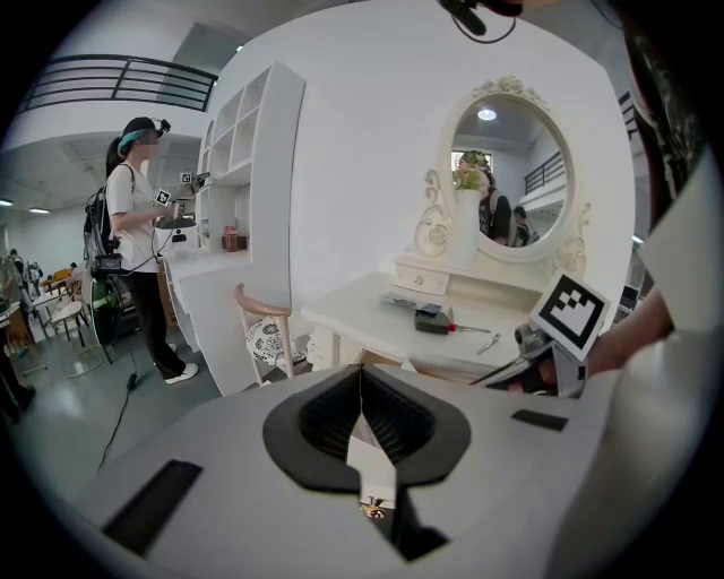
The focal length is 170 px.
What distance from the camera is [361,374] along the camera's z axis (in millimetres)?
99

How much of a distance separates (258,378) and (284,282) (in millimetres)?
622

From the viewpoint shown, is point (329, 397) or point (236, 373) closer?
point (329, 397)

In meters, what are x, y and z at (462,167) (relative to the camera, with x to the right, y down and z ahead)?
(0.293, -0.337, 0.392)

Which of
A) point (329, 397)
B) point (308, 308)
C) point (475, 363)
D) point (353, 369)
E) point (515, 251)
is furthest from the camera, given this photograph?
point (515, 251)

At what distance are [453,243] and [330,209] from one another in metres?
0.574

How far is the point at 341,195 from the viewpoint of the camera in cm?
73.3

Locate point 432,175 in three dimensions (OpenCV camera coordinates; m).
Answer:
(0.256, -0.387, 0.518)

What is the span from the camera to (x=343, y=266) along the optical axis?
0.816 meters

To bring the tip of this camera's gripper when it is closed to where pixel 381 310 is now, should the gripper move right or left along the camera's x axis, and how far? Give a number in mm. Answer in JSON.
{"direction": "right", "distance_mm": 41}

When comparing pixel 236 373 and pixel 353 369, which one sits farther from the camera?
pixel 236 373

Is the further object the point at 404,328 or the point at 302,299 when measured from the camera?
the point at 302,299

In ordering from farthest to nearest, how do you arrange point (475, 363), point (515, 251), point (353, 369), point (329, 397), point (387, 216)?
point (387, 216) → point (515, 251) → point (475, 363) → point (353, 369) → point (329, 397)

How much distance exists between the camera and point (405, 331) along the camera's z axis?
308 millimetres

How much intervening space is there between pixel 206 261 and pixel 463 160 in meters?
1.214

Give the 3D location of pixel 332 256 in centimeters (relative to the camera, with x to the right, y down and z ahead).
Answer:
(-14.2, -14.3, 83.6)

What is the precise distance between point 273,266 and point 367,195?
25.01 inches

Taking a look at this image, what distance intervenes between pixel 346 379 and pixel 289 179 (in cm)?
107.5

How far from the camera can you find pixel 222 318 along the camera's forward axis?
67.4 cm

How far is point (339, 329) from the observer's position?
319 mm

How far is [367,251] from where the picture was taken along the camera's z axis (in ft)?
2.413

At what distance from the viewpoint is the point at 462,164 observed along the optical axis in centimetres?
38.9

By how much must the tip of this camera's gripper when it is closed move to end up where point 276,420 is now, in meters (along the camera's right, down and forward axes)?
(-0.040, -0.002, -0.059)

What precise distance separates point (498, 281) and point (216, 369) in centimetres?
124.3

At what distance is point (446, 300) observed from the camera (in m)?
0.478

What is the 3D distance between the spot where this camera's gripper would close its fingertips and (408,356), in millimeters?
178

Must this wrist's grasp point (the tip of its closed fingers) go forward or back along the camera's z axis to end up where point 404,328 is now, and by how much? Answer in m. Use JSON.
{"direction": "forward", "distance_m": 0.209}
